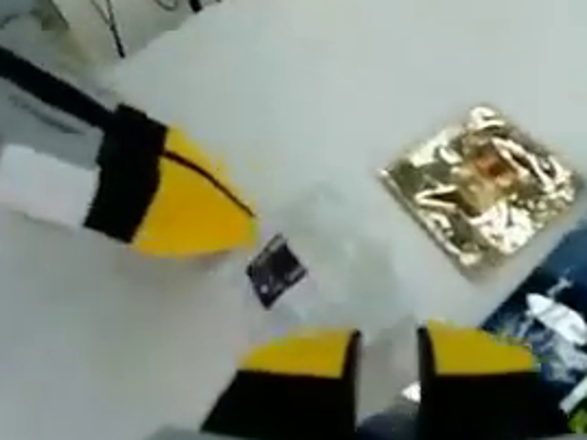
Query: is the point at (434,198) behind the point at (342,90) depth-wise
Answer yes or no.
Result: no
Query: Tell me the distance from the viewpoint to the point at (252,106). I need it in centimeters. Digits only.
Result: 24.1
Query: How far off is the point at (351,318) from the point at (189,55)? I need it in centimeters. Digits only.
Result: 21.2
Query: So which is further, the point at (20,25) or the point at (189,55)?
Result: point at (189,55)
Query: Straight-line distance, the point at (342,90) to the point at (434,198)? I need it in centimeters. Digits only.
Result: 8.3
